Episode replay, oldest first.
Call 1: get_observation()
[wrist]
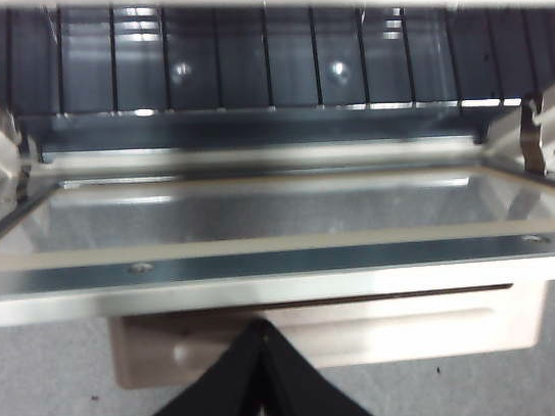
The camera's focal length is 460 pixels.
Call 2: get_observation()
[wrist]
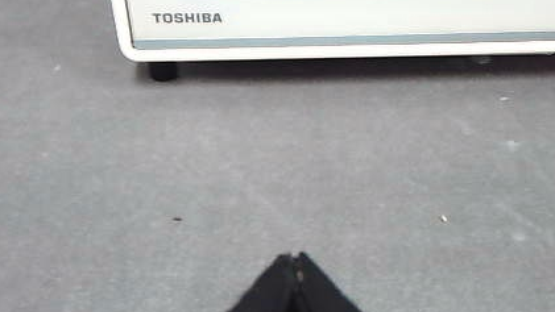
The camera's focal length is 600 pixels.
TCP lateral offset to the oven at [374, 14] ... 5 cm to the right.
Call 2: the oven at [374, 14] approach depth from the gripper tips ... 28 cm.
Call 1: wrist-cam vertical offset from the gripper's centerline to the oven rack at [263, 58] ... 8 cm up.
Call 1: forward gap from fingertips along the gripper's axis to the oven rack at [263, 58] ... 18 cm.
